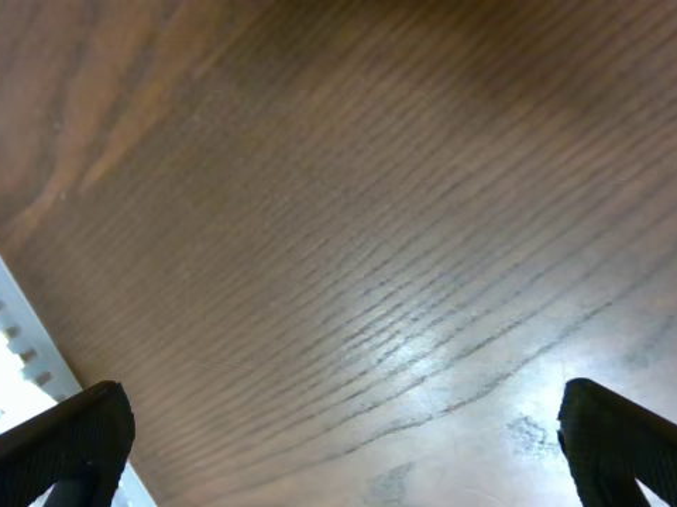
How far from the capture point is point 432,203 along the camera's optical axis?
0.532 feet

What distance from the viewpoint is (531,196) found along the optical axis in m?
0.153

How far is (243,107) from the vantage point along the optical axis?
0.168 meters

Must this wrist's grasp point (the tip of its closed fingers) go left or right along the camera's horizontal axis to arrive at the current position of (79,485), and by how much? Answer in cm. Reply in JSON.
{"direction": "left", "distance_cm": 4.7}

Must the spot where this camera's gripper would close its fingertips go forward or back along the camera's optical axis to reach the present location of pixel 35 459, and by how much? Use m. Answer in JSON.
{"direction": "back", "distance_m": 0.026}

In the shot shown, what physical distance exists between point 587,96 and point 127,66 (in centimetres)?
16.3

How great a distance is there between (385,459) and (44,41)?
0.739 ft

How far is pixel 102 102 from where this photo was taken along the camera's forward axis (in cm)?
18.2

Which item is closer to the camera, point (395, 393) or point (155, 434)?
point (395, 393)

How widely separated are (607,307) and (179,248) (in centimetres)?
16.7

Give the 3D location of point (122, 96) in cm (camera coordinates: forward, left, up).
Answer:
(17.9, 8.5, 6.2)

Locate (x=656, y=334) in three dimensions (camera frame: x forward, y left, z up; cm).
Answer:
(15.7, -11.0, -2.8)

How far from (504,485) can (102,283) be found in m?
0.200

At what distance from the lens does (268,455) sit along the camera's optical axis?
0.221 metres

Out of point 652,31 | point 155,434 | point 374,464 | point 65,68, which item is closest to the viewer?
point 652,31

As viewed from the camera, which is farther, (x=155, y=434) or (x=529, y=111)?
(x=155, y=434)

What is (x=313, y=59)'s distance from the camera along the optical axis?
15.6 centimetres

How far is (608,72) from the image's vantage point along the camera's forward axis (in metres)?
0.136

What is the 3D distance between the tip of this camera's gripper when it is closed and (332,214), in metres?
0.092

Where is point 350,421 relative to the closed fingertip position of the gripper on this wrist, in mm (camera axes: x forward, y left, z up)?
(107, -6, -40)

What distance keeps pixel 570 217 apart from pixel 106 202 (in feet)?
0.602

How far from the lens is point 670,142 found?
13.8cm

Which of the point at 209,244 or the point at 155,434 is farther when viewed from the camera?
the point at 155,434

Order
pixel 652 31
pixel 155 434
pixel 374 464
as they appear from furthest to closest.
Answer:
pixel 155 434 → pixel 374 464 → pixel 652 31

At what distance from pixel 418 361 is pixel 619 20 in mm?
132

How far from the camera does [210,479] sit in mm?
236

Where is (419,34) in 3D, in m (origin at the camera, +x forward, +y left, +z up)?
(0.146, -0.026, 0.070)
